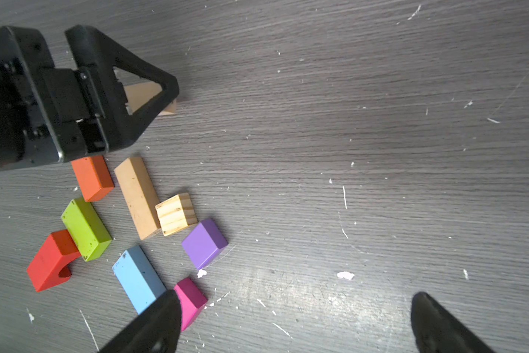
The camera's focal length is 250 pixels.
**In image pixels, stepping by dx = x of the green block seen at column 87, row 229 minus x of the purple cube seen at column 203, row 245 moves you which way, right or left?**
left

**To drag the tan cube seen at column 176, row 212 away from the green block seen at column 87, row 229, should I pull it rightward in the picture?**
yes

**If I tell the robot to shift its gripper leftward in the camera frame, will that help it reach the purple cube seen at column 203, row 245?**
yes

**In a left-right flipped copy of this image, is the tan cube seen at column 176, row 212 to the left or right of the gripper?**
right

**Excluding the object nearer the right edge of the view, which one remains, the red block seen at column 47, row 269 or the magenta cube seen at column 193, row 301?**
the red block

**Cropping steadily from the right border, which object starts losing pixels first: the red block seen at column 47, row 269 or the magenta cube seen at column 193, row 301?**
the magenta cube

